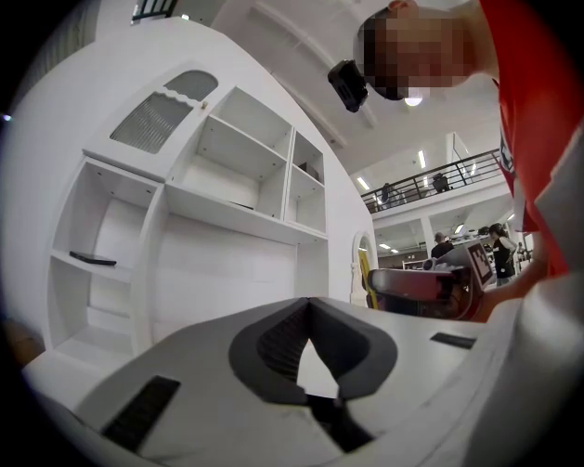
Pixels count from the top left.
Input: Which would the camera see as farther away: pixel (206, 127) or pixel (309, 226)? Answer in a sentence.
Output: Pixel (309, 226) lies farther out.
Input: Which would the camera see as farther away: pixel (371, 123) or pixel (346, 243)? Answer in a sentence.
Output: Pixel (371, 123) lies farther out.
Input: Which would the camera see as farther away: pixel (201, 252) or pixel (385, 194)? Answer in a sentence.
Output: Pixel (385, 194) lies farther out.
Input: What distance is there between pixel (385, 194) and pixel (206, 127)? Answer in m. Round it. Tell me briefly.
Output: Close to 4.8 m.
Input: Measure the straight-line distance from pixel (346, 243) to pixel (201, 252). Answer in m. Round it. Tell me briefly.
Output: Just about 1.2 m.
Input: Give the depth of pixel (327, 128) relative to the camera. Answer in m. Round it. Answer in a sentence.
Output: The depth is 4.2 m.
Input: I'd like to know the distance between pixel (327, 128) and pixel (309, 226). Answer in m. Round it. Tell me briefly.
Output: Approximately 5.2 m.
